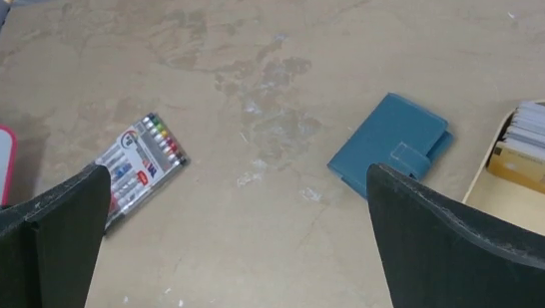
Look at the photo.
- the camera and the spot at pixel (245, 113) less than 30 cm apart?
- No
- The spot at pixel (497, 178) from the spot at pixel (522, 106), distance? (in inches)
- Approx. 3.0 in
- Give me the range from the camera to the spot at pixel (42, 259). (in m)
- Approx. 0.097 m
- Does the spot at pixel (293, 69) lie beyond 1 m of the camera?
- No
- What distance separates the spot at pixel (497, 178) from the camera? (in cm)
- Approx. 41.5 cm
